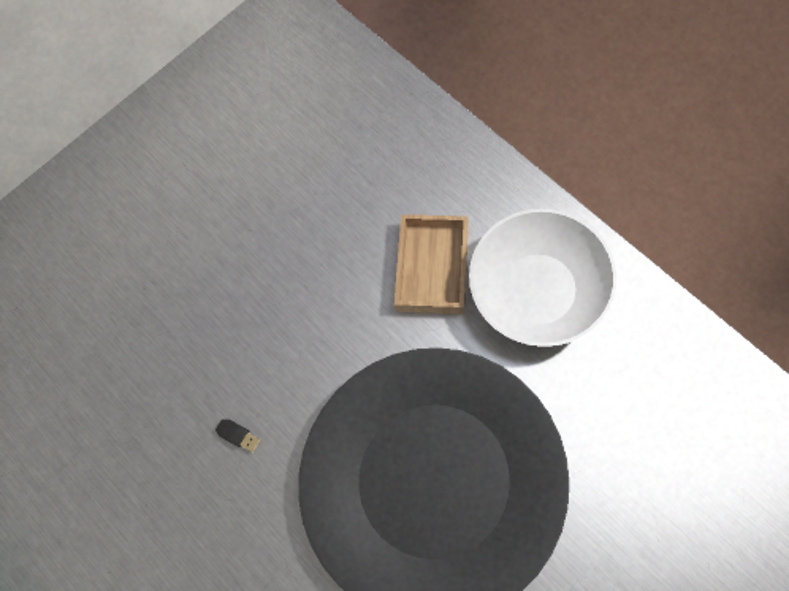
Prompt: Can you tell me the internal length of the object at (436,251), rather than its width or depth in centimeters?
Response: 7.8 cm

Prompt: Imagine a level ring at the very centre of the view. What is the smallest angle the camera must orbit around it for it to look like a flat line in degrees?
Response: 69 degrees

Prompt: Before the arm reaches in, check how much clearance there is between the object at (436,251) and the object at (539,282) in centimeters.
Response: 1.0 cm

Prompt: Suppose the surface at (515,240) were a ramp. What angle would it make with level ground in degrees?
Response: 49 degrees

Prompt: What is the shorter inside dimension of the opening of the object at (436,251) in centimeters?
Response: 5.2 cm

